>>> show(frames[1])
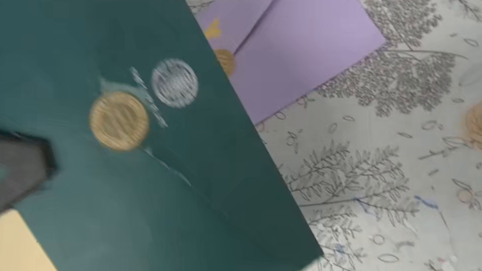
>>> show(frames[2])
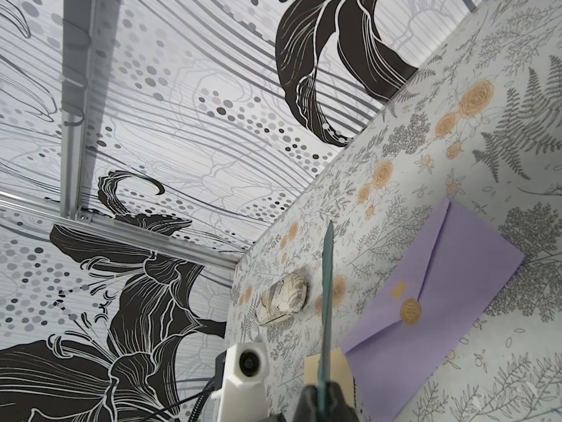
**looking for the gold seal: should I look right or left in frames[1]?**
left

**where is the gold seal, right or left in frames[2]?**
right

